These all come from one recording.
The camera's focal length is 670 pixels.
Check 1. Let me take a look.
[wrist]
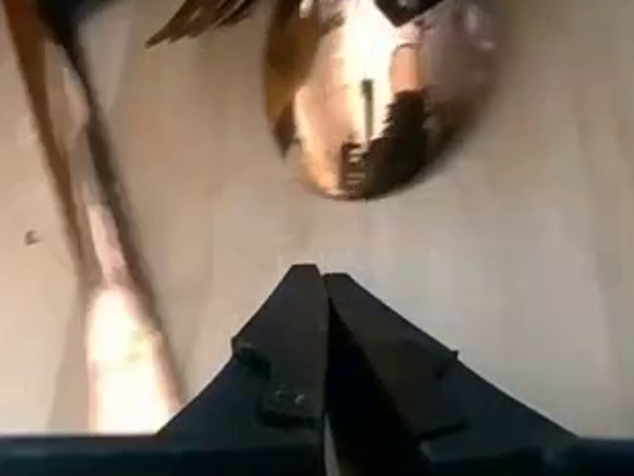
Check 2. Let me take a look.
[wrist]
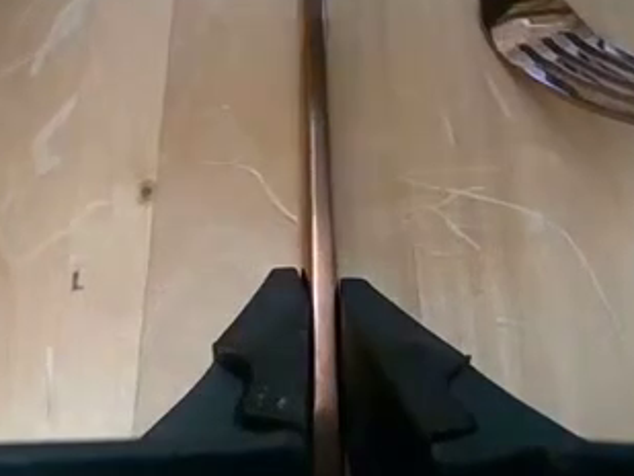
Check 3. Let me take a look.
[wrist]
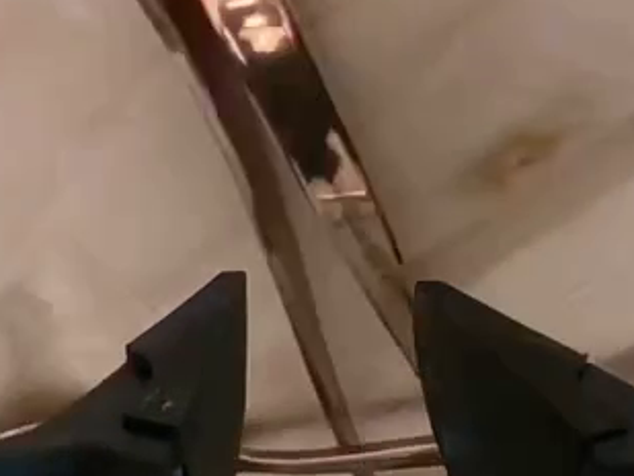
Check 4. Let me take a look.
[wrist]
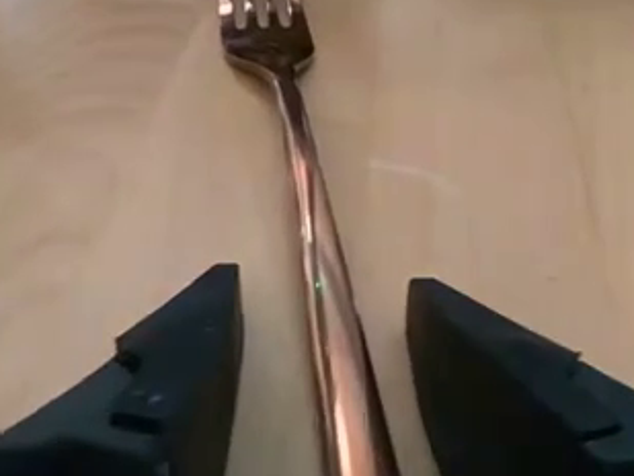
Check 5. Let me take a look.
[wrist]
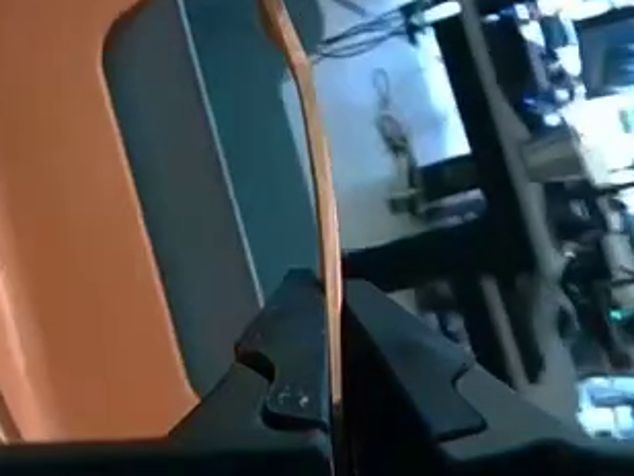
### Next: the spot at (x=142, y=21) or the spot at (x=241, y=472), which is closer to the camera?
spot at (x=241, y=472)

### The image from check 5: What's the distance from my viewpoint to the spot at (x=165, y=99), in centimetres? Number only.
27

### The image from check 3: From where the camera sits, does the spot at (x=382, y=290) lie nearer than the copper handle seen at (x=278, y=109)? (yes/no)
No.

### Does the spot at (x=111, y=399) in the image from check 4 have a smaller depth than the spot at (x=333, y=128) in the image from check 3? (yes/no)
Yes.

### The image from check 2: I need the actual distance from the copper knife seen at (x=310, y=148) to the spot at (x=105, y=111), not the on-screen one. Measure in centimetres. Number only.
4

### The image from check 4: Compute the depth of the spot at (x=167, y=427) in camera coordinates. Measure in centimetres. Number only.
6

